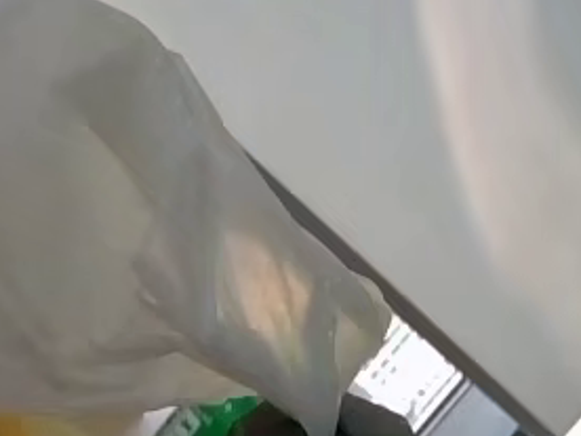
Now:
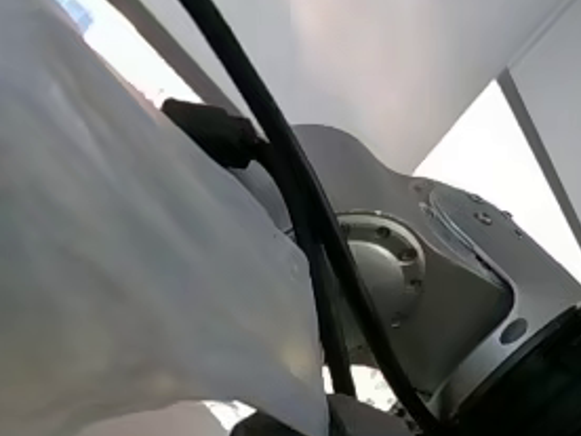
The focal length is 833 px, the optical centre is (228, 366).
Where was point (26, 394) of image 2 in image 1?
out of view
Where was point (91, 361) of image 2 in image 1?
out of view
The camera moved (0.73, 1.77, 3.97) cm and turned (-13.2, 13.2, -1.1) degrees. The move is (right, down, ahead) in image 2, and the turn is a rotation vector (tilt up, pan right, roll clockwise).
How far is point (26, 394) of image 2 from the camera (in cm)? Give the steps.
Same point in image 1: out of view, so can't triangulate
Estimated depth ~ 11.8 cm
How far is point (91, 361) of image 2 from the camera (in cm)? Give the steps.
Same point in image 1: out of view, so can't triangulate
Estimated depth ~ 10.8 cm
